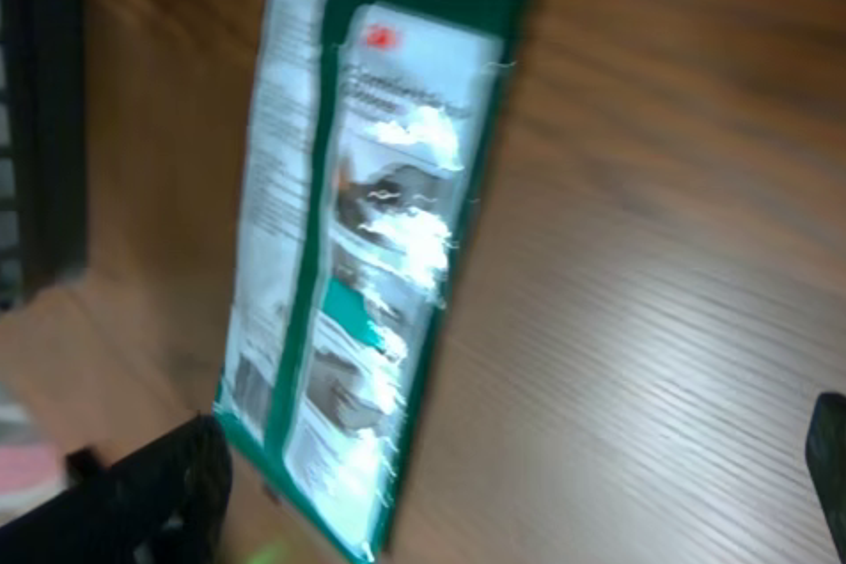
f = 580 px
Query: If the barcode @ (250, 387) and the packet @ (396, 0) swapped places, which one would move rightward in the picture, the barcode @ (250, 387) or the packet @ (396, 0)?
(1) the packet (2) the barcode
Result: 2
Query: From the camera's point of view, which way should the gripper move to get away from the barcode @ (250, 387), left or right?
(1) right (2) left
Result: 1
